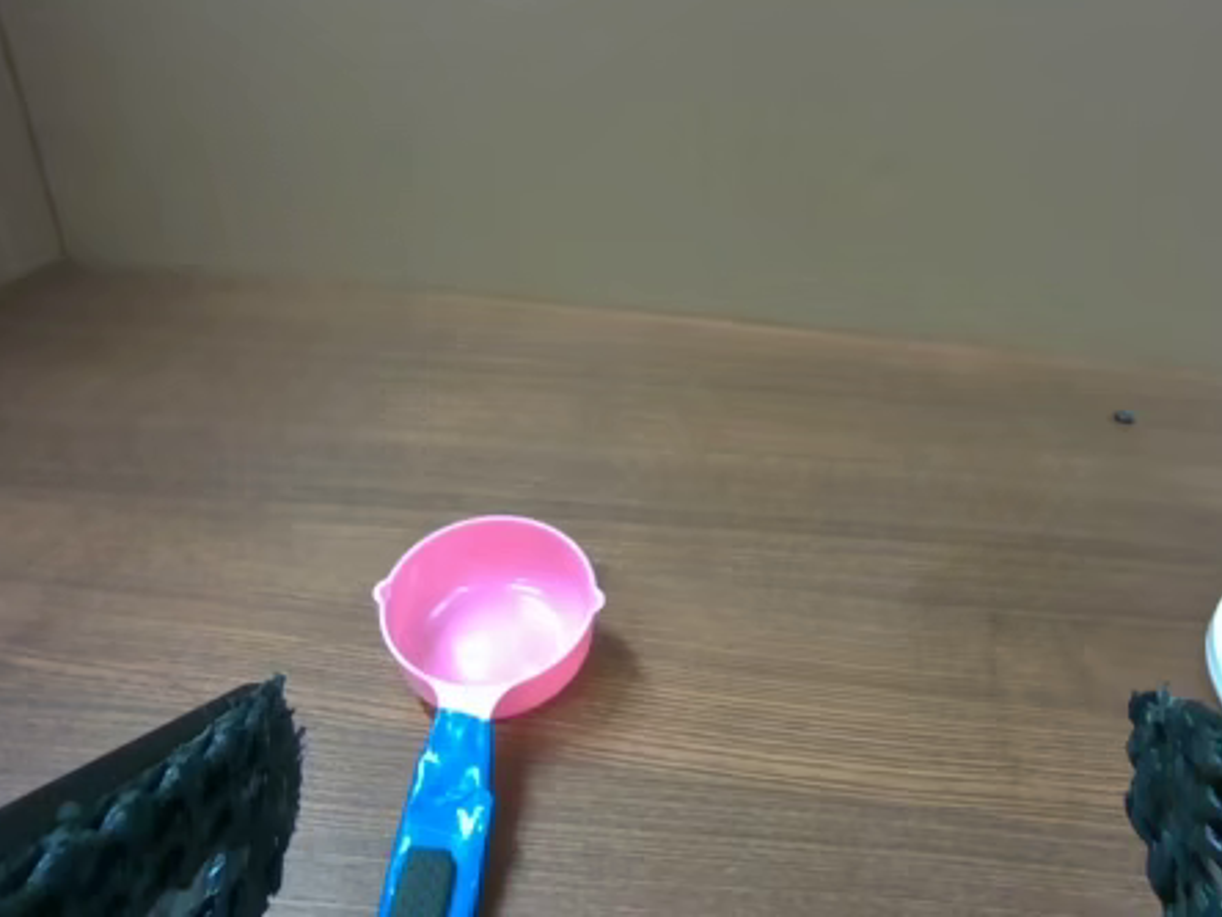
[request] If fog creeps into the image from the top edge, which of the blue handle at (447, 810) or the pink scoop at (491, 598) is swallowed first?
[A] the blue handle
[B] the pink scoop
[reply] B
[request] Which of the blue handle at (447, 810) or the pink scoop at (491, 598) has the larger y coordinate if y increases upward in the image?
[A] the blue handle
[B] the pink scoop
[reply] B
